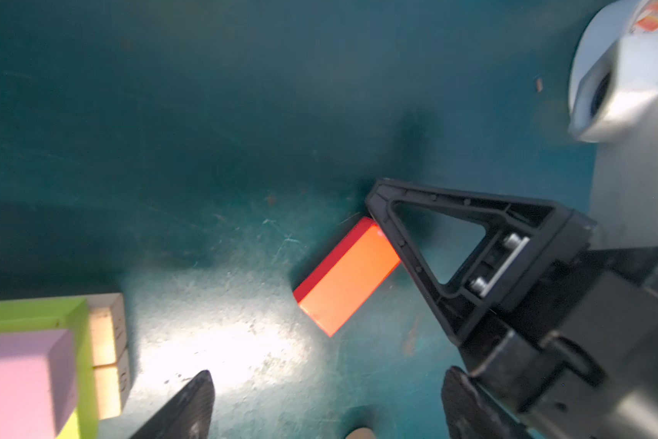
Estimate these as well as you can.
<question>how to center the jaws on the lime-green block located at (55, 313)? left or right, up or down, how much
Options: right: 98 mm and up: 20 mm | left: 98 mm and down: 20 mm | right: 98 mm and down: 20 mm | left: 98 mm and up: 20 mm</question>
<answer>left: 98 mm and up: 20 mm</answer>
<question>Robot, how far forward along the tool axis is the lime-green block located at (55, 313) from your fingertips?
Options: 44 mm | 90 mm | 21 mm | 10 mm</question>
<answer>10 mm</answer>
